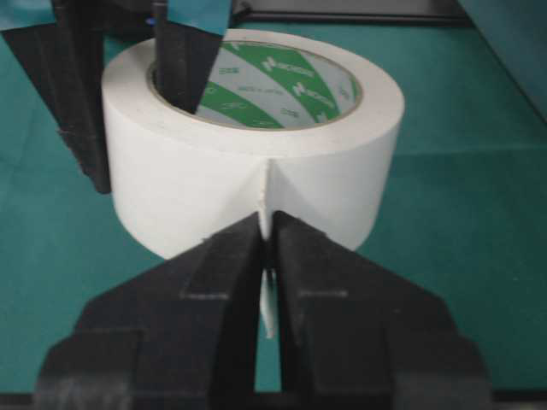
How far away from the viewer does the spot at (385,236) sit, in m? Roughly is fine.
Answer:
approx. 0.39m
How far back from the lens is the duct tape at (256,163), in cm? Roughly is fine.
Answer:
approx. 17cm
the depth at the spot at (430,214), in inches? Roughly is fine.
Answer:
approx. 16in
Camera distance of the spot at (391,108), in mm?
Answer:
approx. 185mm
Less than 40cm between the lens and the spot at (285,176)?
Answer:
yes
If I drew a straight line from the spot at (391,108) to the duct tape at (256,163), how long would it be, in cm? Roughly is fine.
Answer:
approx. 5cm
